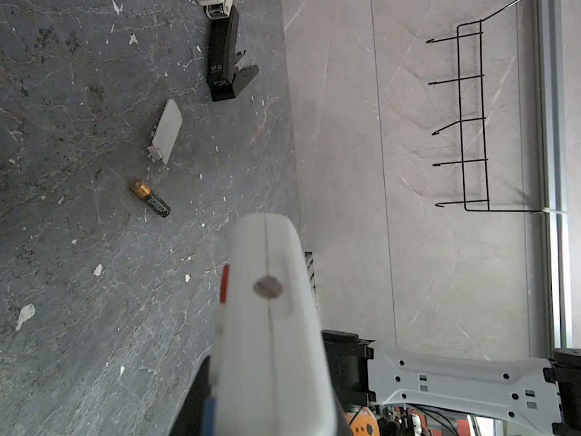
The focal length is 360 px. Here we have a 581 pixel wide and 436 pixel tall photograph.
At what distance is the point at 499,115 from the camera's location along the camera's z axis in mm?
707

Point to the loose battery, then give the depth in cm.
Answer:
(150,197), 27.6 cm

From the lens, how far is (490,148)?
2.375 ft

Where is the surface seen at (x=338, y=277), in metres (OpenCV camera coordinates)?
(0.108, 0.122, 0.865)

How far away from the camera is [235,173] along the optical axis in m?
0.46

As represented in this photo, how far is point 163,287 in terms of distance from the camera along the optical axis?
30.5cm

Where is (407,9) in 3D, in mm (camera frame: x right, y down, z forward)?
(234, -394, 699)

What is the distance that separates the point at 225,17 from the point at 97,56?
201 mm

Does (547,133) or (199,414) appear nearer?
(199,414)

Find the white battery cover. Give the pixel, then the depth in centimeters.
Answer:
[166, 131], 30.2 centimeters

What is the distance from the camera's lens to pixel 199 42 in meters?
0.37

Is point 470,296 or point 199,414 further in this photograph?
point 470,296

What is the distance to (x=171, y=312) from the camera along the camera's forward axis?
318 mm

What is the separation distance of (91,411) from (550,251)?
0.78 m

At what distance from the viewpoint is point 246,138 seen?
49.5 cm

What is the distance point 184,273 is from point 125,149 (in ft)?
0.41

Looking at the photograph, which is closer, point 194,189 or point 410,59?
point 194,189

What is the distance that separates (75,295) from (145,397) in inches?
4.22

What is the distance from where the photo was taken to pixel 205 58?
15.01 inches
